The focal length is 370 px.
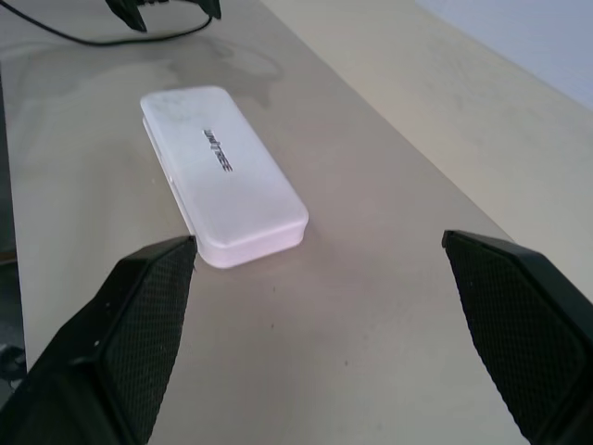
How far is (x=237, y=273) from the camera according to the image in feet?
0.896

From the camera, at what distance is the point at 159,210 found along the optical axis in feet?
0.986

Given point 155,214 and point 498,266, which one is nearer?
point 498,266

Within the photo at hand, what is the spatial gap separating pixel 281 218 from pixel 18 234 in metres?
0.193

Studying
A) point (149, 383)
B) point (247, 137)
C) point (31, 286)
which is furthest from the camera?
point (247, 137)

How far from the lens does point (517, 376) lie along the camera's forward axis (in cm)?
7.0

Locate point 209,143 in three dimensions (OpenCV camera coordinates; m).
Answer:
(-0.073, -0.070, 0.325)

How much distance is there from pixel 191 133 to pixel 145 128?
0.065 meters

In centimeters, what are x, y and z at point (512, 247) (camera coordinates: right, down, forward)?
(4.7, 0.6, 7.8)

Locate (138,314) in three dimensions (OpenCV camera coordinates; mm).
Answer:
(-27, 17, 65)

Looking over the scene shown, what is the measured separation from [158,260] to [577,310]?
0.254 feet

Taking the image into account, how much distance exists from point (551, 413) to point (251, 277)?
22.4 cm

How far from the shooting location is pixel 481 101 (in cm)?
52.0

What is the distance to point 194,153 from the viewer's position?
313 mm

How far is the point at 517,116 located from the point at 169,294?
0.570m

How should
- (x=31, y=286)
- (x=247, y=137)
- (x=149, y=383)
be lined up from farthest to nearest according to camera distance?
(x=247, y=137) > (x=31, y=286) > (x=149, y=383)

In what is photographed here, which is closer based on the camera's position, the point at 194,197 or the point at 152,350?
the point at 152,350

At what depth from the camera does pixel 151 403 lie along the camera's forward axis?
6.9 centimetres

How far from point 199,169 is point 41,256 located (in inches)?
5.13

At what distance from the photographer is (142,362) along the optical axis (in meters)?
0.066

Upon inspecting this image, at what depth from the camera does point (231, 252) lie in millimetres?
263

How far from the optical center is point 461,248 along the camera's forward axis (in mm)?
93

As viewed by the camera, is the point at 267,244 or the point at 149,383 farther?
the point at 267,244
